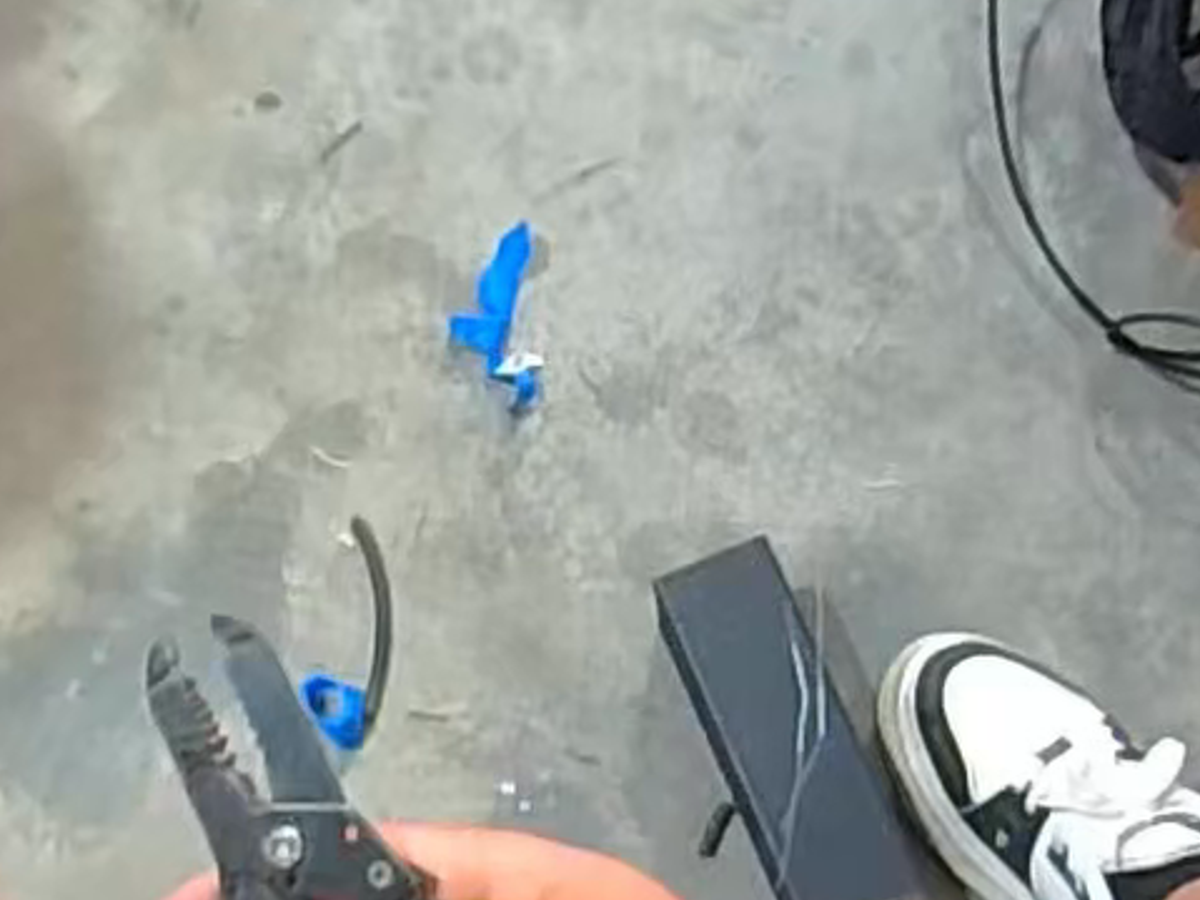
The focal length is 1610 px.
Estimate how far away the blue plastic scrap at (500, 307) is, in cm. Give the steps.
Endpoints: (513, 225), (520, 414)
Real size ≈ 11.5 cm
Apparent size = √((520 - 513)² + (414 - 225)²) = 189 px
Depth = focal length · real size / apparent size = 1610 · 11.5 / 189 = 98.0 cm
